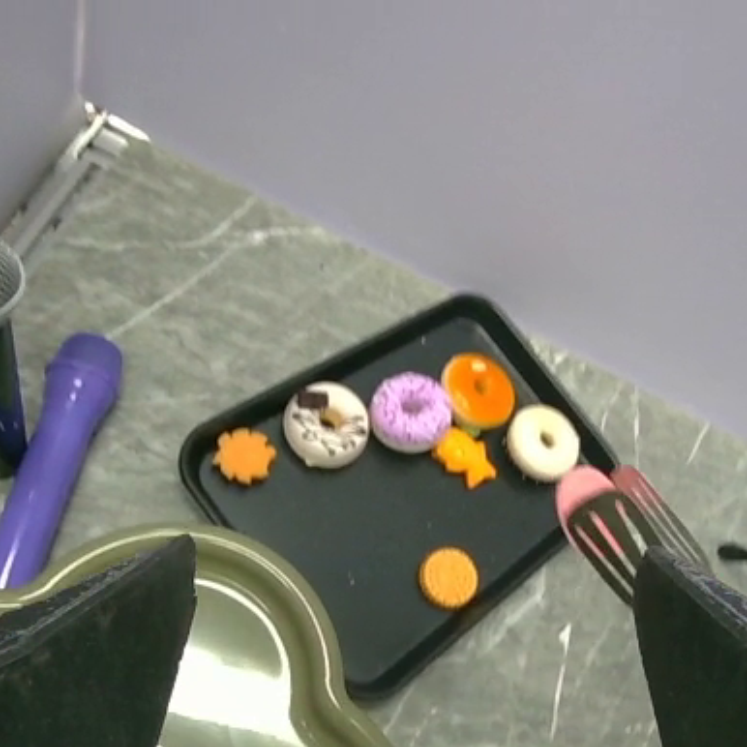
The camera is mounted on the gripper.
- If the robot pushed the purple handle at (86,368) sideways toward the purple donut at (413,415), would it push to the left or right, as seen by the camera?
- Right
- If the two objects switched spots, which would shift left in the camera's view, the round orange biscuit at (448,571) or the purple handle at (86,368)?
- The round orange biscuit
